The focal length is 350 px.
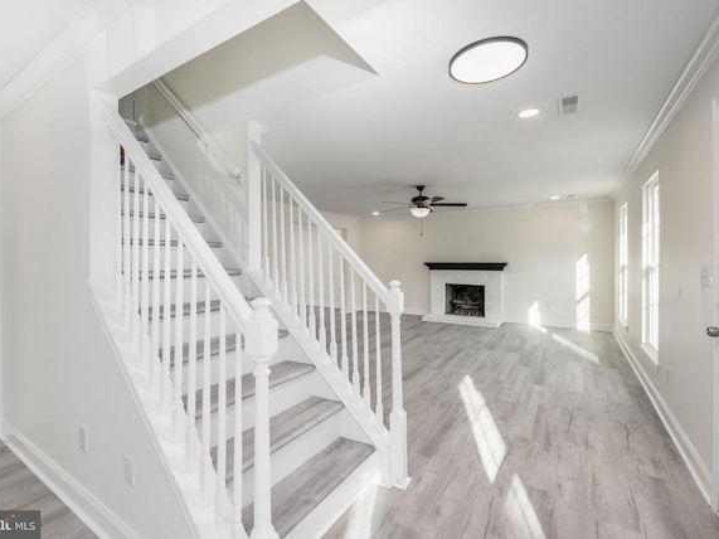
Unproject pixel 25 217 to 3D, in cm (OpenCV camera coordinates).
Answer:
(-216, -34, 222)

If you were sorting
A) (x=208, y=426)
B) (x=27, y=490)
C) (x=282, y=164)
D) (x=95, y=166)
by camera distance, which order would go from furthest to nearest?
(x=282, y=164), (x=27, y=490), (x=95, y=166), (x=208, y=426)

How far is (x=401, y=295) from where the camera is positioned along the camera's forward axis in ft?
6.56

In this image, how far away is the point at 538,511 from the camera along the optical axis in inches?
71.4

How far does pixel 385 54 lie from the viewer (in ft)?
6.22

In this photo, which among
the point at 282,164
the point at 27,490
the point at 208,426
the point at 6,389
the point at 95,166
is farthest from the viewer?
the point at 282,164

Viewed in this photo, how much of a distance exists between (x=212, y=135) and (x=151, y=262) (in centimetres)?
123

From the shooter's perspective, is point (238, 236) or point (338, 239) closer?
point (338, 239)

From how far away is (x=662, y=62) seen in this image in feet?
6.64

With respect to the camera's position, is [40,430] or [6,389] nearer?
[40,430]

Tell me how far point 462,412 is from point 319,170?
3.12m

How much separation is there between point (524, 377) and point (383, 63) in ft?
11.5

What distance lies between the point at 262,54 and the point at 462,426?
3.00m

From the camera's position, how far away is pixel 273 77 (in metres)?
2.25

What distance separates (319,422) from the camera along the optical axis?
200cm

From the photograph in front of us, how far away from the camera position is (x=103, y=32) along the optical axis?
1620mm

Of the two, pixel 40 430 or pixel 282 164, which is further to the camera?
pixel 282 164

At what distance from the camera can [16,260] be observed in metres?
2.32

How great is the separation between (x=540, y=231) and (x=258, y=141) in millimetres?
5997

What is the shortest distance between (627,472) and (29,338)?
3.85m

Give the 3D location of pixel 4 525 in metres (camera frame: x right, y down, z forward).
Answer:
(-1.82, 1.32, 1.76)

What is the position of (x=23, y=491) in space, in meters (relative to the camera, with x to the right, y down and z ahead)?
(-1.94, 1.29, 1.99)

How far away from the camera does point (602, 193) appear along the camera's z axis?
5756 millimetres
